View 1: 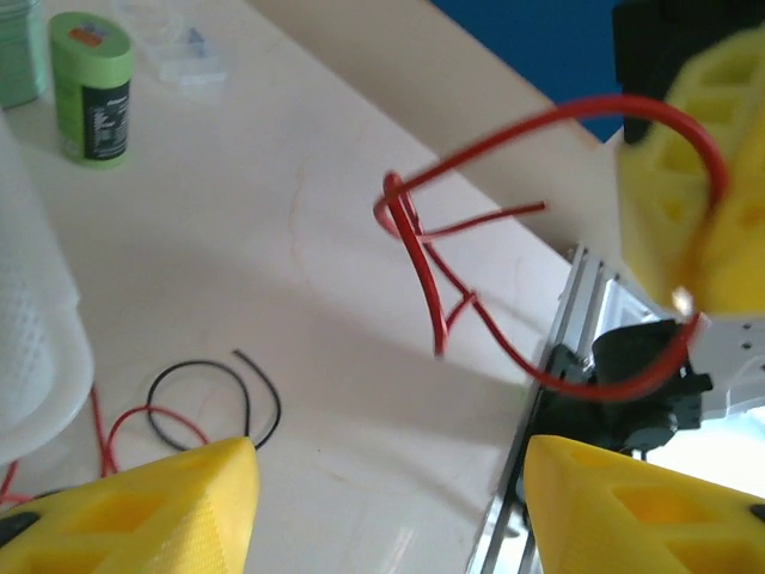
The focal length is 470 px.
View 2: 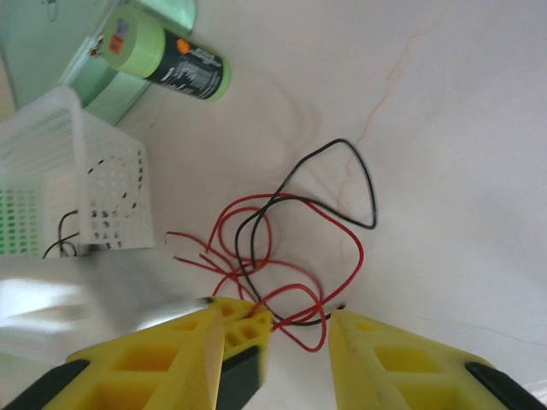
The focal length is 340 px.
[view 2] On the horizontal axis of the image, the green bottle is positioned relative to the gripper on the left.
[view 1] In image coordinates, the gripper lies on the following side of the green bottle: right.
